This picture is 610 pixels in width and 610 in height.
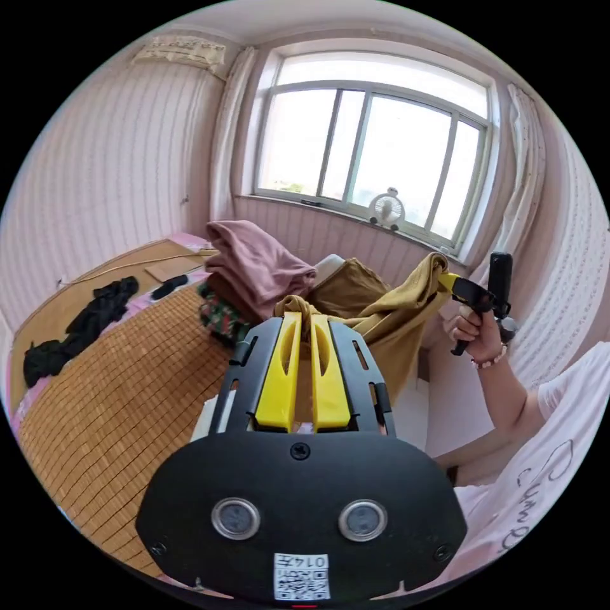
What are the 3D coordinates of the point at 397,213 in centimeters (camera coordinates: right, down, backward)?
(75.0, -82.9, -128.5)

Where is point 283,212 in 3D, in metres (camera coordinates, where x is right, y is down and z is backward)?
(-0.271, -1.023, -1.697)

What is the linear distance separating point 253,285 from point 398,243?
1.337 metres

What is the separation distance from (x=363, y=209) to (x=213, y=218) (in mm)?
1679

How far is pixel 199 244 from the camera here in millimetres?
1443

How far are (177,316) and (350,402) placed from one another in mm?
918

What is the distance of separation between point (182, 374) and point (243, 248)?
484mm

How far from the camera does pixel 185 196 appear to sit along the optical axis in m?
1.508

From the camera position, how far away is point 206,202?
1776mm

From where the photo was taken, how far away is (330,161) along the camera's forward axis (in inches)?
55.82

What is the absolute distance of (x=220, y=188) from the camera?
1.640 metres

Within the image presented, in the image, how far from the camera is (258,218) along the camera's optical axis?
1.850 meters

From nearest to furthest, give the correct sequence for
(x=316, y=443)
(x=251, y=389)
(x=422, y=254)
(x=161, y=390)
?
(x=316, y=443), (x=251, y=389), (x=161, y=390), (x=422, y=254)

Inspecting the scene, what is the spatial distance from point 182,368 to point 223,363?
6.27 inches

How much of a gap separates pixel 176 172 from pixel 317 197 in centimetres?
158.0

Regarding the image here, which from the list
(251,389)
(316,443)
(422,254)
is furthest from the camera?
(422,254)

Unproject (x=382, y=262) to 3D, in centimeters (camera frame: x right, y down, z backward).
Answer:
(65.8, -43.0, -149.2)

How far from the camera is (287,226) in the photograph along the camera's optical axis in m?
1.750

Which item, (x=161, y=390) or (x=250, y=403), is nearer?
(x=250, y=403)

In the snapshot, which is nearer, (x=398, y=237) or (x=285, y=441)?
(x=285, y=441)

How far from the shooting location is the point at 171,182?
4.136 feet

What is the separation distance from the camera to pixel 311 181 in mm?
1598
